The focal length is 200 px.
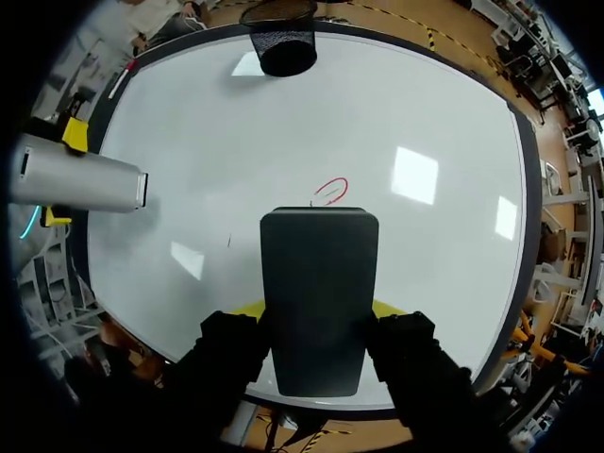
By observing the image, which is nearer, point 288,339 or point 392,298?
point 288,339

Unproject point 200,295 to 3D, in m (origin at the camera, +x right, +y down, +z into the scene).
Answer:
(-0.147, 0.089, 0.218)

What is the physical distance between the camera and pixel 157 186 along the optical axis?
0.716ft

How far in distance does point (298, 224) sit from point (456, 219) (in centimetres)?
22.2

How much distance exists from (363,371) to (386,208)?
215 millimetres

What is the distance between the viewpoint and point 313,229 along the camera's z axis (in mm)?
78

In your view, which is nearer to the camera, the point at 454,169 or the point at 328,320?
the point at 328,320

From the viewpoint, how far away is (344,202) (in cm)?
20.9

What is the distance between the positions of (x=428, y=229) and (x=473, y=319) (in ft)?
0.560

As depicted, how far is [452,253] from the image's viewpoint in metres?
0.203

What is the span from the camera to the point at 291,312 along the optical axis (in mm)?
82

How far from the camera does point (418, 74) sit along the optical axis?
202mm

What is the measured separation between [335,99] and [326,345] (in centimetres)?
24.9

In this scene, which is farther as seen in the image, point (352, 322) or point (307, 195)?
point (307, 195)

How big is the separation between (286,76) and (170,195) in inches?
8.85

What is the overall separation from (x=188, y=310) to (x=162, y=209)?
0.147 meters

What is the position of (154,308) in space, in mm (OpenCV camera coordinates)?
(-256, 130, 223)

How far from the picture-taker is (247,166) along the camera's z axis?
0.699 feet

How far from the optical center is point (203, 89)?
21.4cm

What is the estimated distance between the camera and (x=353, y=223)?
7.8 cm

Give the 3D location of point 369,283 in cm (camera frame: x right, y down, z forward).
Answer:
(2.4, 2.4, 8.1)
